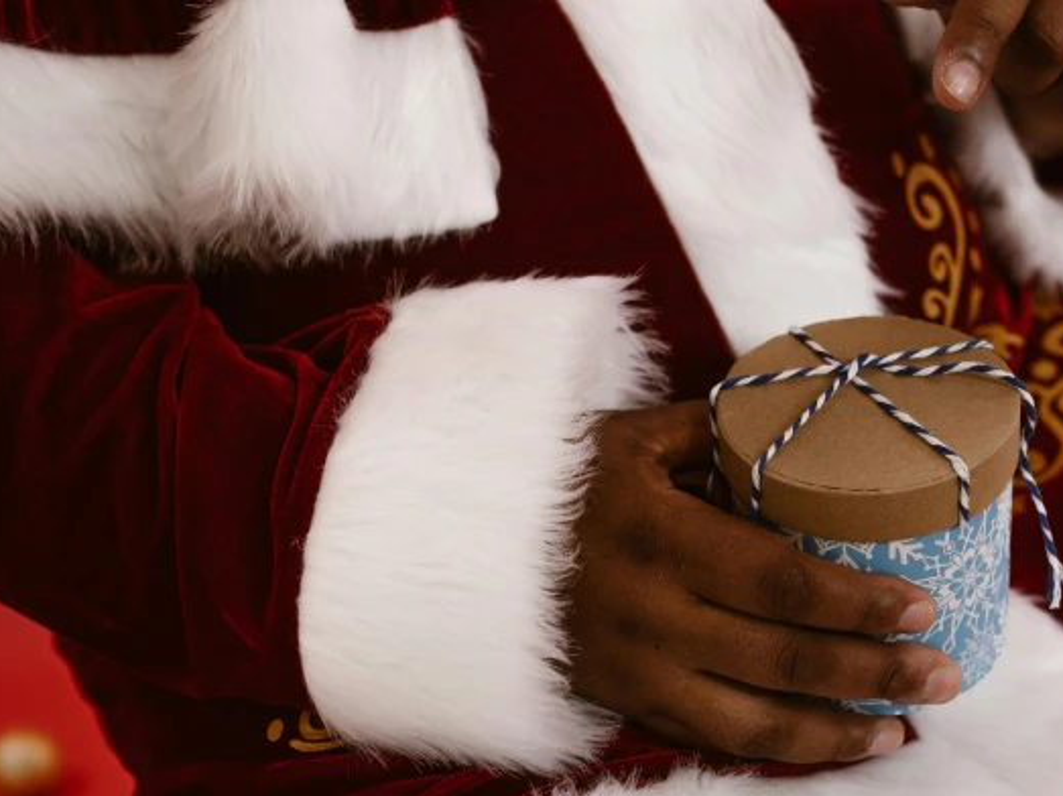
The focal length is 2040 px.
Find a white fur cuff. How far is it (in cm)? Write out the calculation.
Pixel: (462, 522)
Edge pixels: (405, 750), (523, 283)
Apparent span = √((523 - 405)² + (750 - 283)²) = 482 px
Physical span ≈ 15.2 cm
Distance = focal length · physical span / apparent span = 2040 · 15.2 / 482 = 64.3 cm
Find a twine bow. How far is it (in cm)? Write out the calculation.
Pixel: (911, 425)
Edge pixels: (724, 380), (1041, 490)
Apparent span = √((1041 - 724)² + (490 - 380)²) = 336 px
Physical span ≈ 10.6 cm
Distance = focal length · physical span / apparent span = 2040 · 10.6 / 336 = 64.4 cm
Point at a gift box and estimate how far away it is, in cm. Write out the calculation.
Pixel: (891, 463)
Edge pixels: (769, 342), (1053, 606)
Apparent span = √((1053 - 769)² + (606 - 342)²) = 388 px
Physical span ≈ 11.9 cm
Distance = focal length · physical span / apparent span = 2040 · 11.9 / 388 = 62.6 cm
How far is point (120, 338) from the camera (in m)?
0.673
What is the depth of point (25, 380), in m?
0.662
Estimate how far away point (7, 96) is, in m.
0.658
